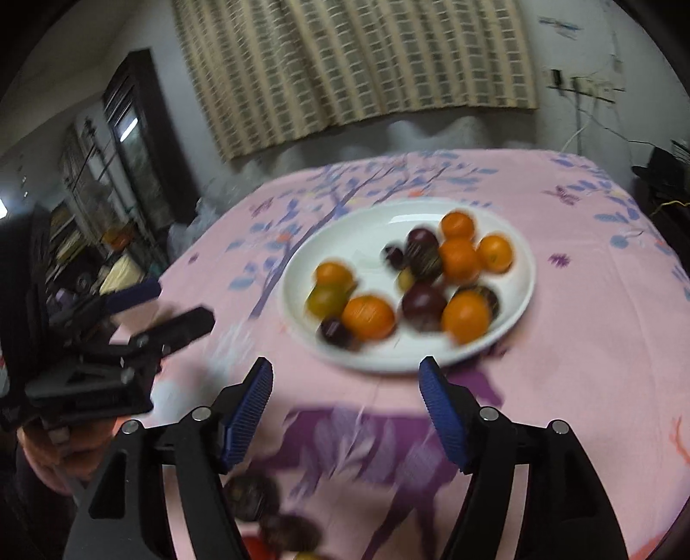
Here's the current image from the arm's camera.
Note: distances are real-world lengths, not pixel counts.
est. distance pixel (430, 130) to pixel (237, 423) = 43 inches
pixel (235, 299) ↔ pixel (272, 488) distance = 10 inches
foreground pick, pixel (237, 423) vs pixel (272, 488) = pixel (237, 423)
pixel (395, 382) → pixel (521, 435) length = 5 inches
